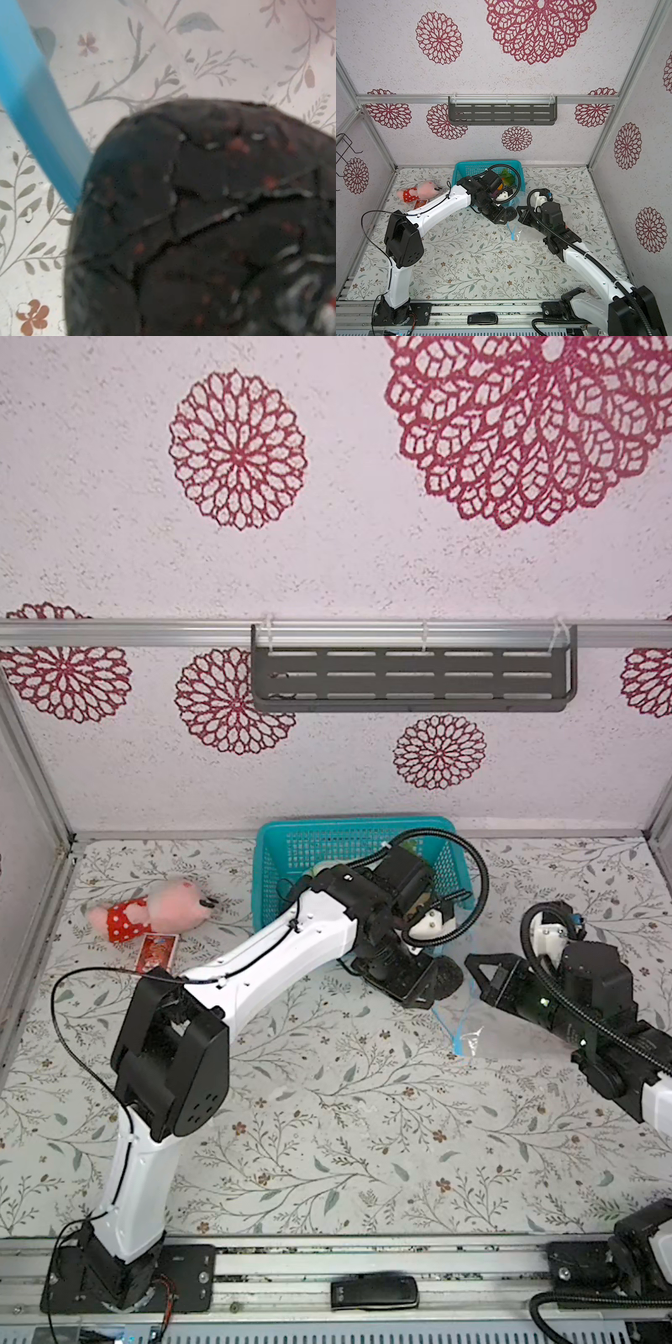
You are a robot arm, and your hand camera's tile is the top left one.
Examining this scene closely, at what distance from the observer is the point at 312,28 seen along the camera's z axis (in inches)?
9.85

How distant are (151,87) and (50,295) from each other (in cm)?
11.5

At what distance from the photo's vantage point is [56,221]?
0.687 feet

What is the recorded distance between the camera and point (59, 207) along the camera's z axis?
21.0cm

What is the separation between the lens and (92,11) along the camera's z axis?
212 mm

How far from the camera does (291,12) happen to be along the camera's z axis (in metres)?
0.25

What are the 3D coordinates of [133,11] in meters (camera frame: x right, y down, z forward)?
(-0.018, -0.075, 0.218)

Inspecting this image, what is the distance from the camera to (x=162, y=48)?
22.3cm

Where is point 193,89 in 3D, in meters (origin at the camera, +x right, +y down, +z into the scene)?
(0.014, -0.040, 0.229)

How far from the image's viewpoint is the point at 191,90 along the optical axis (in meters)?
0.23

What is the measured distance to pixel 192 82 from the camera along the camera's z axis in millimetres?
229

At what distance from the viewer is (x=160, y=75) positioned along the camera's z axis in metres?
0.22

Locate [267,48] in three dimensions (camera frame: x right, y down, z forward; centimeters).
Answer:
(5.9, -6.5, 24.1)
